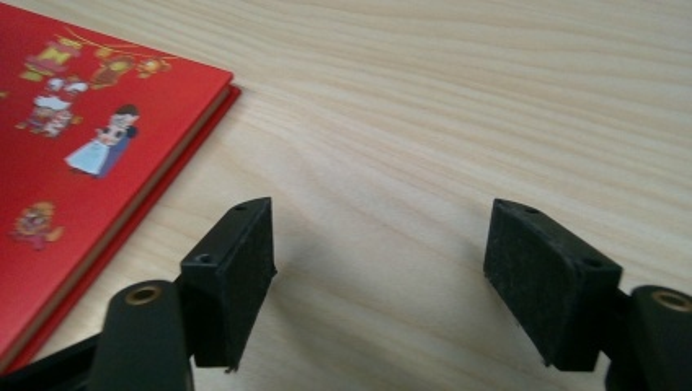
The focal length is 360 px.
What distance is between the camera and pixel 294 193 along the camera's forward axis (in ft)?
0.401

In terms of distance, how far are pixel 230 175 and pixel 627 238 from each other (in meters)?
0.131

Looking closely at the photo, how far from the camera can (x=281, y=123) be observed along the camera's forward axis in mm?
138

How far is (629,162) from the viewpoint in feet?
0.396

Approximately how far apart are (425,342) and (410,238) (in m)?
0.031

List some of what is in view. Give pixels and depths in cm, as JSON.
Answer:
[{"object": "red book", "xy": [80, 147], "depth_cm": 12.2}]

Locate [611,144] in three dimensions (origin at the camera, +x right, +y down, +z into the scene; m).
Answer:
(0.094, -0.018, 0.125)

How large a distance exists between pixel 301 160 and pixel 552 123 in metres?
0.094

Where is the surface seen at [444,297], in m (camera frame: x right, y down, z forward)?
(0.029, 0.030, 0.103)

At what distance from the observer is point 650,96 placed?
0.134m

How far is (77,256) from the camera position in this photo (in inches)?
4.06

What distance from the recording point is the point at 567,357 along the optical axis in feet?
0.211

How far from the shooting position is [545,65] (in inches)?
5.69

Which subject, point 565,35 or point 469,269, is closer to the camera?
point 469,269

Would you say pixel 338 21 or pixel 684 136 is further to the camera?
pixel 338 21

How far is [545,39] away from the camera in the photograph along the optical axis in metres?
0.152

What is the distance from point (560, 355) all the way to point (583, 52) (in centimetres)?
13.5

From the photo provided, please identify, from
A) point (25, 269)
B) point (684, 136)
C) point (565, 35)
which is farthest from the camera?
point (565, 35)
